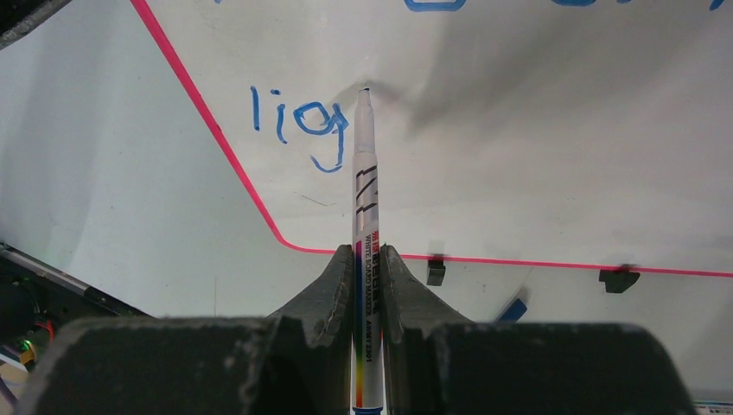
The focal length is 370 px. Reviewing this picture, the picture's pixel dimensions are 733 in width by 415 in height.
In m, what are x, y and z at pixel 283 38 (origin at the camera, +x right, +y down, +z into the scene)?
(-0.034, -0.067, 0.146)

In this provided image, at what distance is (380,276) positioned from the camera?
0.407 ft

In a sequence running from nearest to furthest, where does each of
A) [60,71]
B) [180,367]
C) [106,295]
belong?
1. [180,367]
2. [60,71]
3. [106,295]

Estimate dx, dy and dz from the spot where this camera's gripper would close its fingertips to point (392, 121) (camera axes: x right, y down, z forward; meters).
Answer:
(0.012, -0.060, 0.031)

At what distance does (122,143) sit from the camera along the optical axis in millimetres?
345

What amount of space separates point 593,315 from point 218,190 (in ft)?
1.19

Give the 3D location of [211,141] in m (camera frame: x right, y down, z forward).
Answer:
(-0.144, -0.061, 0.336)

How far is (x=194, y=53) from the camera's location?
155 mm

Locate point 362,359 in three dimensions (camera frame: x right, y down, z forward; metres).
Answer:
(-0.002, 0.047, 0.116)

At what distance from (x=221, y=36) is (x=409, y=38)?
2.93 inches

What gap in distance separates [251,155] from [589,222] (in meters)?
0.22

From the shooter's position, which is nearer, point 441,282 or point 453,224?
point 453,224

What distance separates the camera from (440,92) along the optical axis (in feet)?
0.53

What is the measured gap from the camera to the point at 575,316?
1.104 feet

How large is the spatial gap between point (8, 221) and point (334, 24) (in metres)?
0.43

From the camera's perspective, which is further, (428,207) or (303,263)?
(303,263)

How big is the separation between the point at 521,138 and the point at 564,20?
2.47 inches

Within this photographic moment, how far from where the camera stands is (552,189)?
0.22 metres

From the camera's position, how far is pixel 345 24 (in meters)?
0.14

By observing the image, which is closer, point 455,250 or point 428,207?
point 428,207

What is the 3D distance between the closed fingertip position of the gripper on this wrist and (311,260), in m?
0.21

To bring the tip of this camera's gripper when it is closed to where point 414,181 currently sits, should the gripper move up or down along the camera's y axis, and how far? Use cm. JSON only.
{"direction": "up", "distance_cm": 3.3}

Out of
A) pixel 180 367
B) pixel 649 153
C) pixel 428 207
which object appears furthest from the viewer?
pixel 428 207

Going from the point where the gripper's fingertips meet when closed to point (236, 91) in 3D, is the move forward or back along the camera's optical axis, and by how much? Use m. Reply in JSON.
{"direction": "forward", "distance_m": 0.023}

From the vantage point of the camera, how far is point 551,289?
33.3 cm

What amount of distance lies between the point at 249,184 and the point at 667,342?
1.258 feet

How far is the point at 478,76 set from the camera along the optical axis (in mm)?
154
